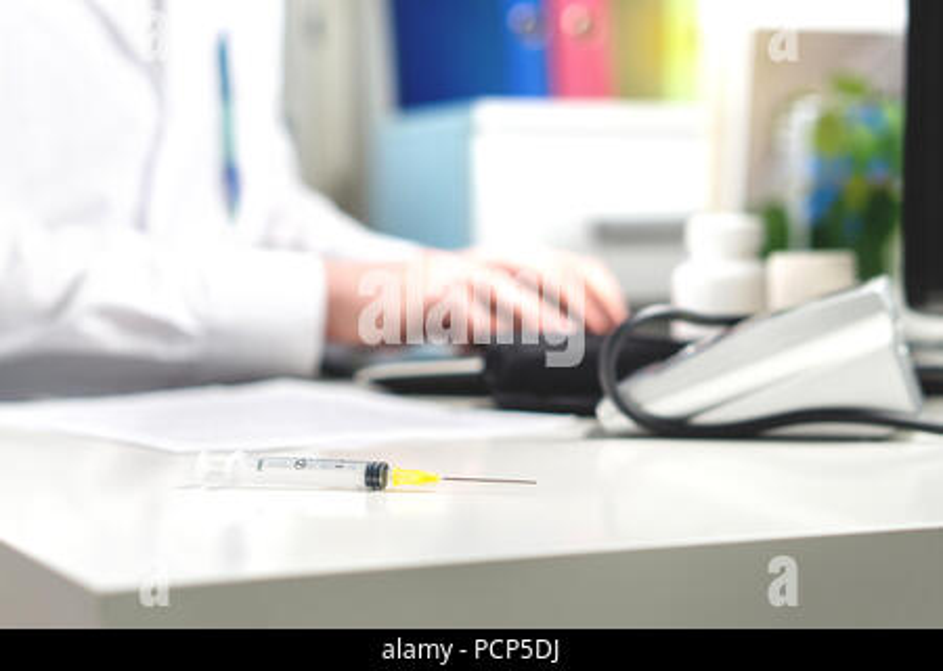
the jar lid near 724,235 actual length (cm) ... 4
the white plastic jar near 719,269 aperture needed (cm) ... 5
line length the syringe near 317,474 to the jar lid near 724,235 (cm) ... 43
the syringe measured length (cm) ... 14
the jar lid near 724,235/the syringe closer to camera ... syringe
